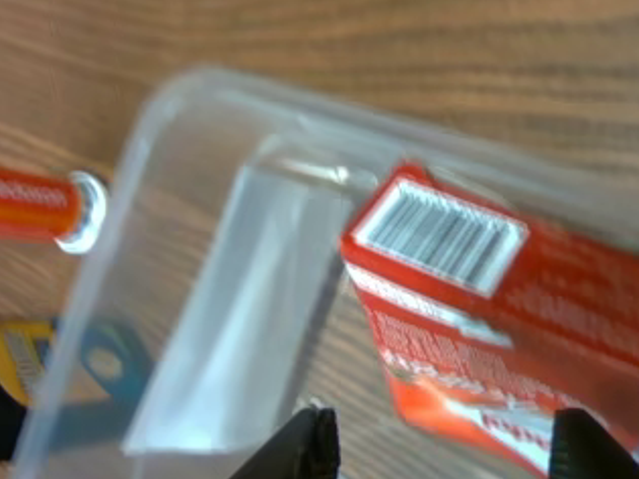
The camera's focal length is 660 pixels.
The surface at (585, 216) sits 200 millimetres from the camera.
The actual distance between the surface at (577, 368) and the surface at (510, 362) is close to 16 millimetres.
The nearer to the camera, of the surface at (278, 126) and the surface at (577, 368), is the surface at (577, 368).
